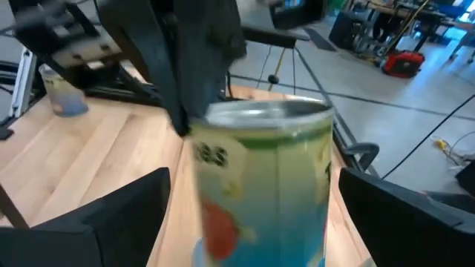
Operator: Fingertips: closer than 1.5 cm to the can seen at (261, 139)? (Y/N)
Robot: N
